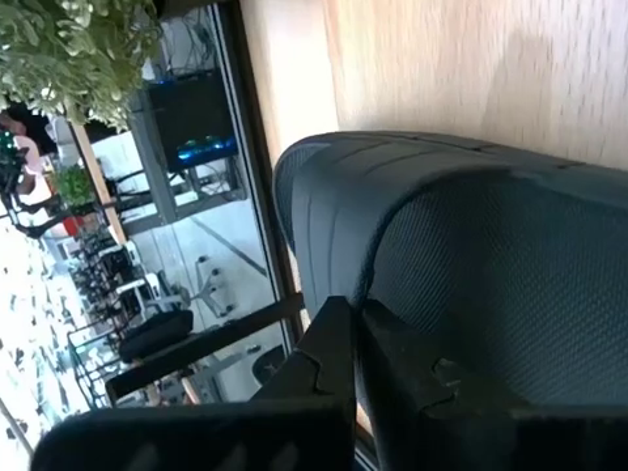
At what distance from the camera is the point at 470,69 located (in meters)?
0.170

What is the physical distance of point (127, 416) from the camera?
0.113ft

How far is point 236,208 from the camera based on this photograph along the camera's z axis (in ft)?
9.595

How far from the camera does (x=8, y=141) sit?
7.829 feet

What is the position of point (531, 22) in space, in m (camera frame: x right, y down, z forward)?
(0.074, -0.072, 0.142)

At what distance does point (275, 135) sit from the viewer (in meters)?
0.361

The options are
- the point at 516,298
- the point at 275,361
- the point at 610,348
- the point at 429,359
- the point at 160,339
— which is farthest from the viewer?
the point at 160,339

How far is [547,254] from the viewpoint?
128 mm

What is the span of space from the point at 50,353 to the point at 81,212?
2628 mm

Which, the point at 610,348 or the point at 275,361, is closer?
the point at 610,348

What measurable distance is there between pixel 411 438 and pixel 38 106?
0.255m

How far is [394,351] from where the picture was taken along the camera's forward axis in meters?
0.075

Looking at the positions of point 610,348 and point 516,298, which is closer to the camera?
point 610,348

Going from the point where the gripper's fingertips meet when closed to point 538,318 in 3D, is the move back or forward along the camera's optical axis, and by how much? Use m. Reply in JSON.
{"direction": "forward", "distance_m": 0.025}

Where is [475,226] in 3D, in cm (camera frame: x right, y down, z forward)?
(5.5, -0.3, 14.3)

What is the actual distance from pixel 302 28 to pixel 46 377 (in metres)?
4.993

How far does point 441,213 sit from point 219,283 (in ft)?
12.628

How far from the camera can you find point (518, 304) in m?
0.138

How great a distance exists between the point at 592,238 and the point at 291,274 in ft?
1.054

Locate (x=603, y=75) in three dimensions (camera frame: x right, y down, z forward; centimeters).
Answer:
(8.8, -4.9, 12.8)

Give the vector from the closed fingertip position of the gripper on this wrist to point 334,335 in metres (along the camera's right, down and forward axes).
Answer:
(-0.007, -0.001, -0.028)

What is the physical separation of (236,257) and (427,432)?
10.761 feet

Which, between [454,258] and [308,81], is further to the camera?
[308,81]

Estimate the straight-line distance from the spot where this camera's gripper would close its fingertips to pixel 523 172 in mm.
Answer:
66

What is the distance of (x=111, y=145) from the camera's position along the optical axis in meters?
3.004

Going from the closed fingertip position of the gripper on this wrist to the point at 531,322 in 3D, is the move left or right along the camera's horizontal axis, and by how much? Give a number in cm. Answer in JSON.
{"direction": "right", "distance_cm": 6.0}

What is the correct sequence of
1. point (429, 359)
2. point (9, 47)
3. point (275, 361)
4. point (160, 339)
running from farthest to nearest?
point (160, 339)
point (275, 361)
point (9, 47)
point (429, 359)
